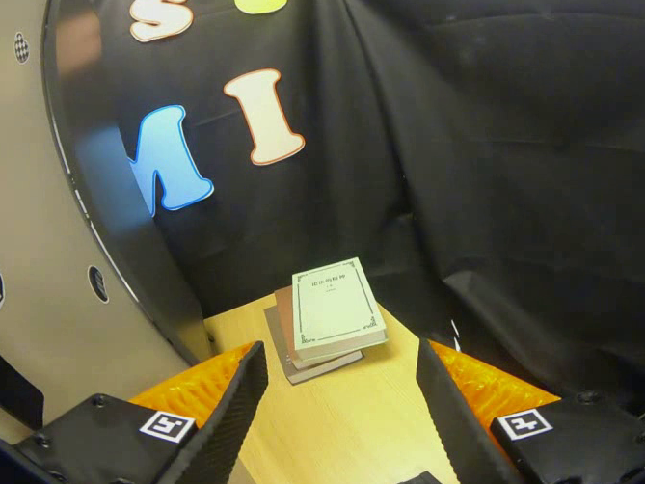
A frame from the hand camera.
| measured distance the point at (414, 251) to the point at (567, 386) (inches) | 29.6 |
| the point at (591, 292) distance from viewpoint (inches) | 21.9 |
| the point at (465, 439) distance to camera (inches) | 2.9 |
